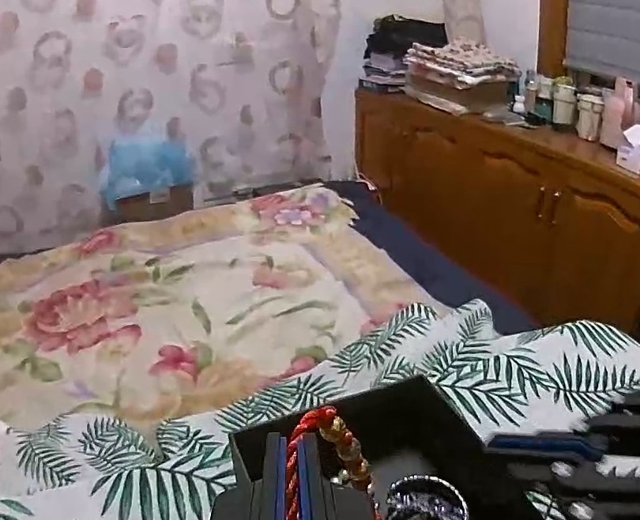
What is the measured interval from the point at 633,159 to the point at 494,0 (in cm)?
106.9

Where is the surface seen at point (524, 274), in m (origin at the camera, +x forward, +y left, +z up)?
(1.534, -0.685, -0.033)

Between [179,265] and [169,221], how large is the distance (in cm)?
25.5

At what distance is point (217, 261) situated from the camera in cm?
115.4

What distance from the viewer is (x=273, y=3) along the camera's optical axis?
1835mm

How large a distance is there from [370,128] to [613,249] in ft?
4.163

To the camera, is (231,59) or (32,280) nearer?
(32,280)

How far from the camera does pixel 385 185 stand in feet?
7.165

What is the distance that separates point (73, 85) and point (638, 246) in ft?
6.493

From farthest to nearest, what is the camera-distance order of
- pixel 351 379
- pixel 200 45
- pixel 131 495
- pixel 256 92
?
pixel 256 92 > pixel 200 45 > pixel 351 379 > pixel 131 495

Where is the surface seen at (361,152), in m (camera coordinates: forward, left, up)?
(2.301, -0.201, 0.521)

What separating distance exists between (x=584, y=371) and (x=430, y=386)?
19.5 cm

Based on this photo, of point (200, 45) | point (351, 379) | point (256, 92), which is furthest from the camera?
point (256, 92)

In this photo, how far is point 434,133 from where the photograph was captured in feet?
5.902

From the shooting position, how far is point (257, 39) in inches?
74.14

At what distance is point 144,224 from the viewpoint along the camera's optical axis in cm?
132.7

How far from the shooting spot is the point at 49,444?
0.536m

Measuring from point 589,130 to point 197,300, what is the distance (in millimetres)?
1380

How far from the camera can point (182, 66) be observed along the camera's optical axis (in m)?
1.821

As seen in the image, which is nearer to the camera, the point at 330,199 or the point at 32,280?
the point at 32,280

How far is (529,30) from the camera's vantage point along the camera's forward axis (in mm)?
1701

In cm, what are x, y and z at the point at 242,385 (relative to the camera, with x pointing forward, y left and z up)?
(76.5, 12.5, -20.2)

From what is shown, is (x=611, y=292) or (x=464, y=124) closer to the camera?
(x=611, y=292)
